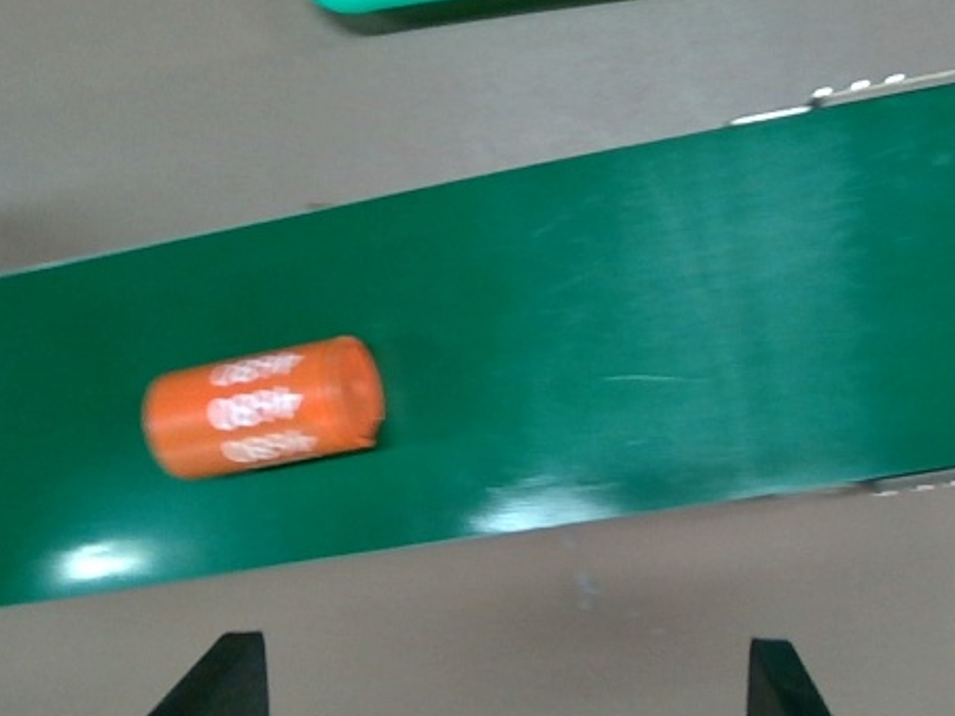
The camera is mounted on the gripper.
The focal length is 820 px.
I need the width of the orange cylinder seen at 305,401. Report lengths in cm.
Approximately 4.4 cm
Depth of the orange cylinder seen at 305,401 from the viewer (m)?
Approximately 0.316 m
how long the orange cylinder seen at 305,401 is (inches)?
Approximately 3.7 in
